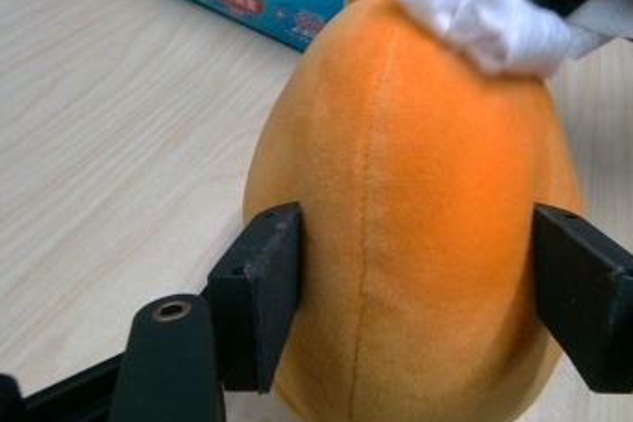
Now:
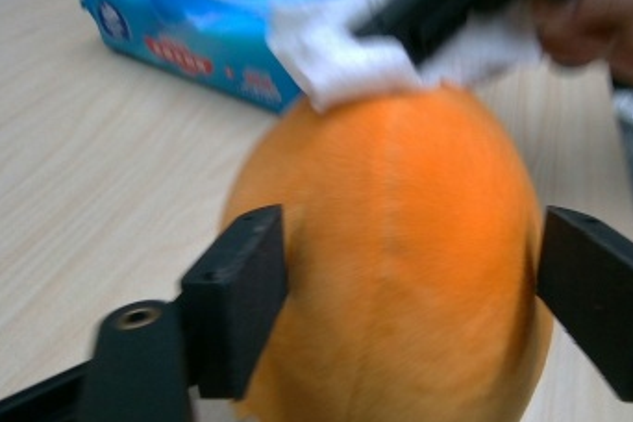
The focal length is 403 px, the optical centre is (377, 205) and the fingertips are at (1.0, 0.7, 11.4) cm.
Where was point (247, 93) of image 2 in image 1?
[294, 39]
